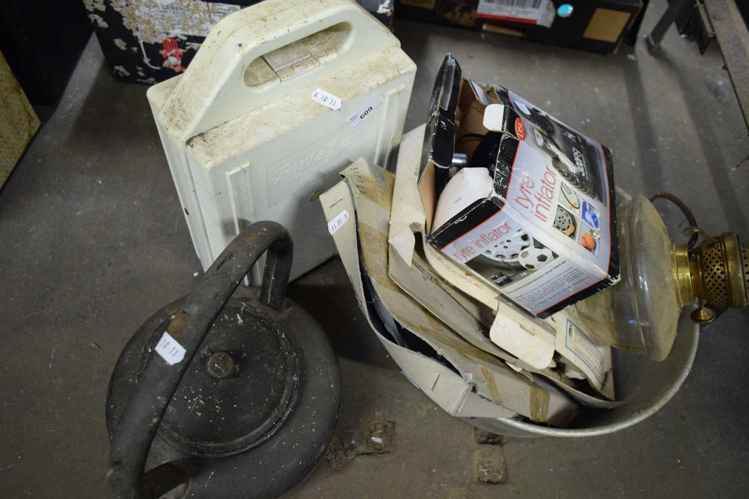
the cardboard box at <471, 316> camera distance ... 700mm
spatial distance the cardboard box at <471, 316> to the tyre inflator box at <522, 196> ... 135mm
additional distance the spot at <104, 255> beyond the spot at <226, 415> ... 264mm
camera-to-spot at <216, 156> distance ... 590mm
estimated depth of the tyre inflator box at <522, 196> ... 619mm
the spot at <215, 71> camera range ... 580mm
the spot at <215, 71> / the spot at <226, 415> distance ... 264mm
